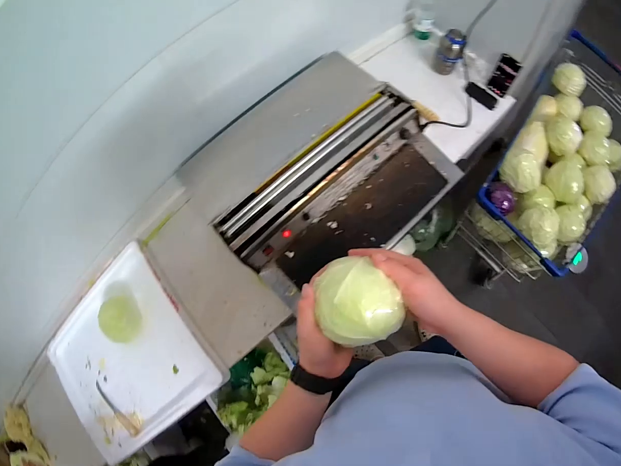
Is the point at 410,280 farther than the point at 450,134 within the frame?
No

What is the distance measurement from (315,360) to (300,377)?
0.034 metres

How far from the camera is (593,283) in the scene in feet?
5.945

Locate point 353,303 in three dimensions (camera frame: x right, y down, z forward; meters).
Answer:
(0.045, 0.075, 0.328)

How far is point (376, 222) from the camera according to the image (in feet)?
2.061

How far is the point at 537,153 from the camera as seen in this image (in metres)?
0.726

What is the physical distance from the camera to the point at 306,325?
36.2cm

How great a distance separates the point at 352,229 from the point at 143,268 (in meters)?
0.556

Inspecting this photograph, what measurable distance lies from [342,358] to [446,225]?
3.648ft

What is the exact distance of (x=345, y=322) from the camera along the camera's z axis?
33.1 cm

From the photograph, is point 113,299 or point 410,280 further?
point 113,299

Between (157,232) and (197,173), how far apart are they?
0.212m

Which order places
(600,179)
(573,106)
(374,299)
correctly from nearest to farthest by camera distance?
(374,299) < (600,179) < (573,106)

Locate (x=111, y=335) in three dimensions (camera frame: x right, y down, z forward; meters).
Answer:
(-0.541, 0.282, 0.690)

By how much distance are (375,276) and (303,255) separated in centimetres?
29.9

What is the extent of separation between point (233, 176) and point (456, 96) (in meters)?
0.678

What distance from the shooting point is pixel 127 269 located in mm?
751

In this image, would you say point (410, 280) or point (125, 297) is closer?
point (410, 280)

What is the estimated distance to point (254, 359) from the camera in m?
1.190

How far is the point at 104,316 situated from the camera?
695 mm

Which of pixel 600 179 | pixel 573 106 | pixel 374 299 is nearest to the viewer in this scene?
pixel 374 299

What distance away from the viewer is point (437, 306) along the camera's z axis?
323mm

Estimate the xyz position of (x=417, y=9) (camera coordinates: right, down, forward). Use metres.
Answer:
(0.311, -0.687, 0.744)
